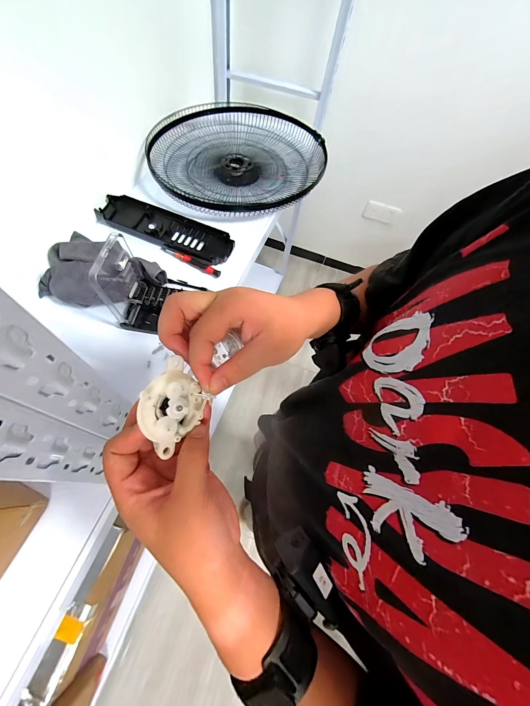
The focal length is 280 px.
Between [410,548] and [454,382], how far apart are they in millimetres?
106

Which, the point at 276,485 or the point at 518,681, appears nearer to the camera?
the point at 518,681

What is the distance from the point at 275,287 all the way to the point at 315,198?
510 millimetres

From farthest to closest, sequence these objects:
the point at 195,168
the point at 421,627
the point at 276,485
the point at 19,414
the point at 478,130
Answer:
the point at 478,130
the point at 195,168
the point at 276,485
the point at 19,414
the point at 421,627

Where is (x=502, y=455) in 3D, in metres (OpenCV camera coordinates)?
(0.129, 0.054, 0.169)

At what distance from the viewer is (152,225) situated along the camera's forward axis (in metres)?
0.668

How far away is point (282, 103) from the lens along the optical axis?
94.2 cm

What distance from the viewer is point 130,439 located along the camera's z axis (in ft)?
0.685

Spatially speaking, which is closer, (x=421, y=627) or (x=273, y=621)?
(x=421, y=627)

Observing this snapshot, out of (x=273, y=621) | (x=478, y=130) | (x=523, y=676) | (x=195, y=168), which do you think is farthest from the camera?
(x=478, y=130)

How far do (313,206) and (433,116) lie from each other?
0.600 metres

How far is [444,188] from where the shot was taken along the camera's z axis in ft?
4.199

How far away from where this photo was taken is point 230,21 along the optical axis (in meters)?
0.792

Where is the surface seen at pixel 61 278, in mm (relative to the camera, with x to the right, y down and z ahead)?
(-420, -157, 547)

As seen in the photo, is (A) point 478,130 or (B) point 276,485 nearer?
(B) point 276,485

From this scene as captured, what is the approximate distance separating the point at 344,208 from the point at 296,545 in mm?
1587

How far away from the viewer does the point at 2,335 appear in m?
0.161

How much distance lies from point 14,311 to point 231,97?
120.3 centimetres

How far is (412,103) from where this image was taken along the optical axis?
3.192 feet

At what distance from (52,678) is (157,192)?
1.209 metres

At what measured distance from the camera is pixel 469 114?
37.17 inches

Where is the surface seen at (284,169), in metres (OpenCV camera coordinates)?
(0.055, -0.549, 0.793)

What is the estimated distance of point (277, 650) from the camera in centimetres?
21.5
